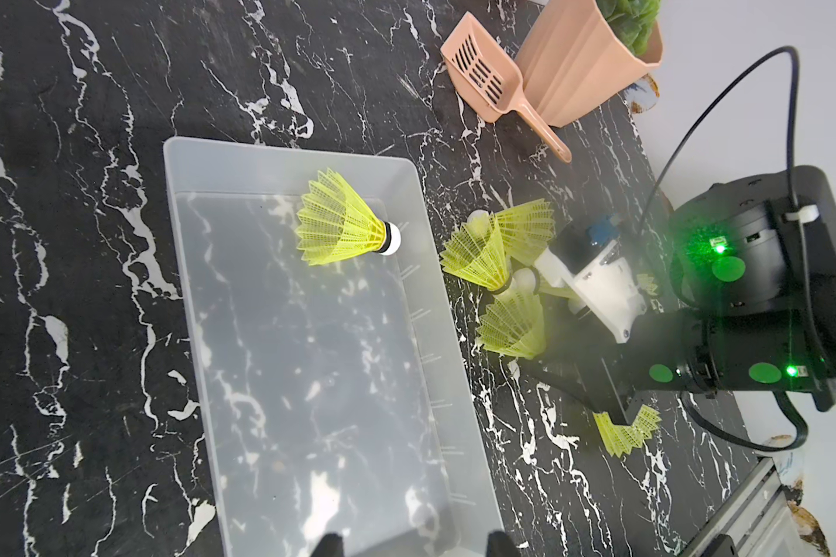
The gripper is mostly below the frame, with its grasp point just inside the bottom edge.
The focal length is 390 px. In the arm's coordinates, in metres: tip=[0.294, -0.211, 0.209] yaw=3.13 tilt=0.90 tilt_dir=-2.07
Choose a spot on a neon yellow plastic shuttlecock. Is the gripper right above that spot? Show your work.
Neon yellow plastic shuttlecock: at (342, 230)
Spot straight below the gripper: (265, 496)
Gap right in the image ~ 0.024 m
Gap up in the image ~ 0.161 m
Image right, in the arm's axes = (cos(yaw), sin(yaw)) = (cos(3.13), sin(3.13)) = (-1.000, 0.012)
Image up, in the arm's axes = (-sin(yaw), cos(yaw)) = (-0.012, -1.000)
Move = gap right * image right + gap up * image up = 0.024 * (-1.000, 0.012) + 0.161 * (-0.012, -1.000) = (-0.026, -0.161) m
Goal = tip + move = (0.294, -0.211) + (-0.026, -0.161) = (0.268, -0.372) m
Length of the move = sqrt((-0.026)**2 + (-0.161)**2) = 0.163 m
Lined up (within 0.02 m)? 0.163 >= 0.02, so no
